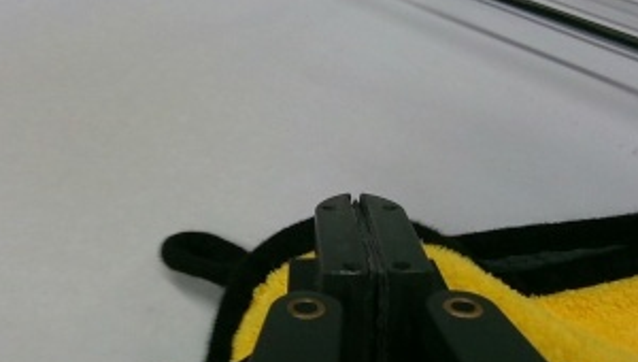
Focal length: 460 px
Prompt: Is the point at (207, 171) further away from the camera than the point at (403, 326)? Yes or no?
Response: Yes

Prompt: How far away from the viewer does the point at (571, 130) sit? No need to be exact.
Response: 7 inches

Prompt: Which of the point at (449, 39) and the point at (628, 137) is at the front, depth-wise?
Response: The point at (628, 137)

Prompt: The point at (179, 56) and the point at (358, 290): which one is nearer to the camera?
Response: The point at (358, 290)

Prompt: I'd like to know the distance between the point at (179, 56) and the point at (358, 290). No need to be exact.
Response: 7 inches

